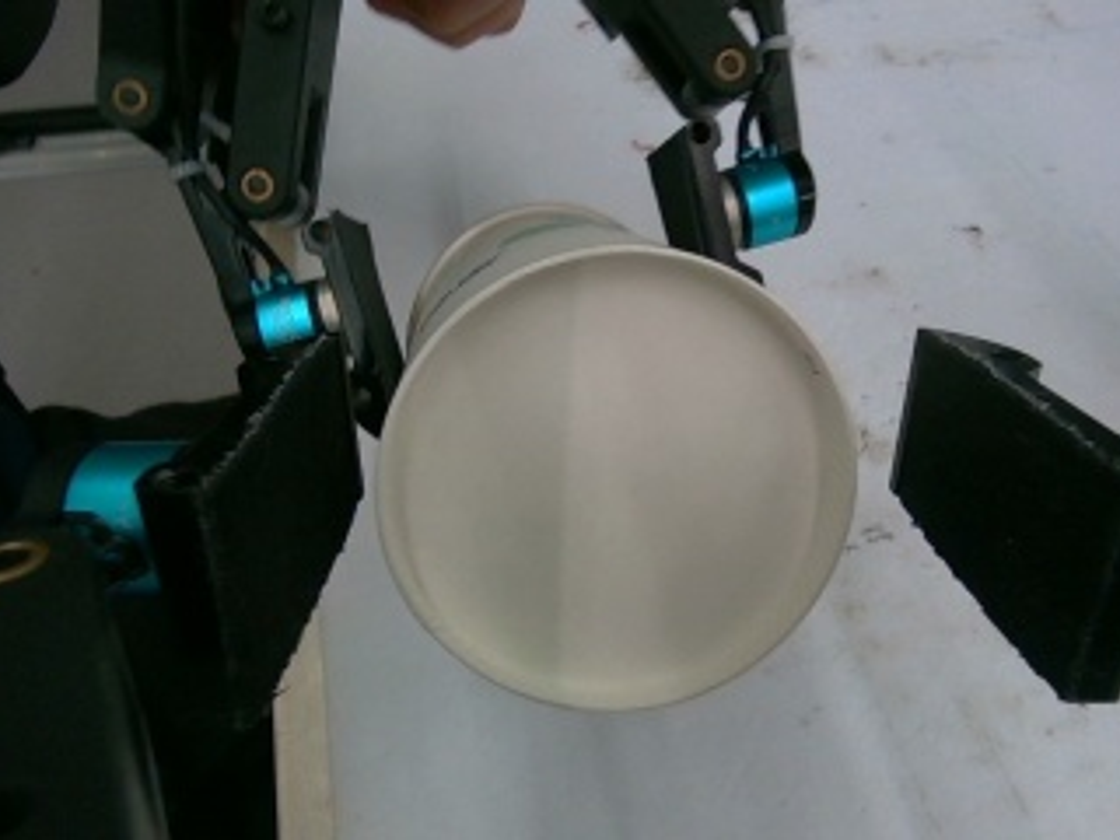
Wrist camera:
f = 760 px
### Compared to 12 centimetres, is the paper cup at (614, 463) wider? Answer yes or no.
No

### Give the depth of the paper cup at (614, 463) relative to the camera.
About 9 centimetres from the camera.

